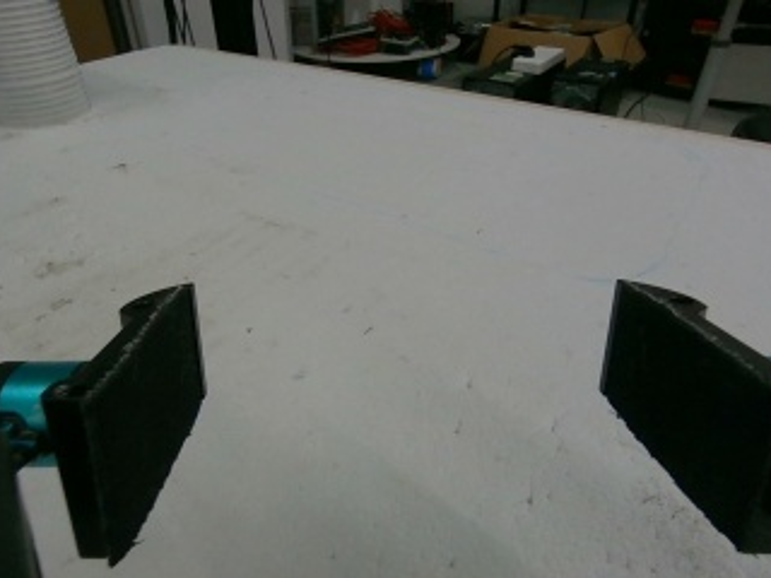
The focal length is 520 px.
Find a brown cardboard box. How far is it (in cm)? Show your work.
Location: (603, 39)
Opposite edges: (485, 40), (637, 40)
Span in pixels = 637 − 485 = 152 px
Real span ≈ 46.2 cm
Distance from the camera = focal length × real span / span in pixels = 520 × 46.2 / 152 = 158.1 cm
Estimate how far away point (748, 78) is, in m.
1.704
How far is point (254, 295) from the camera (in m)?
0.210
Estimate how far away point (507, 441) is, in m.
0.149
